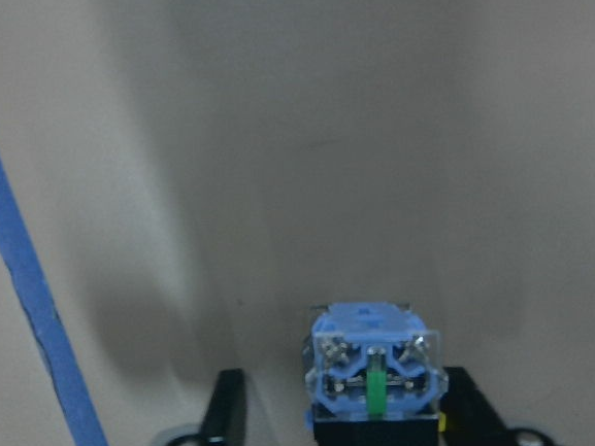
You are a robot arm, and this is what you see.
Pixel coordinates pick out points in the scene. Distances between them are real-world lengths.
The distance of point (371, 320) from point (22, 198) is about 0.109 meters.
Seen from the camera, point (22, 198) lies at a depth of 0.144 meters.
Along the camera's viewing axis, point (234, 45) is 0.139 meters out.
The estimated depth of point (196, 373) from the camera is 0.153 meters.
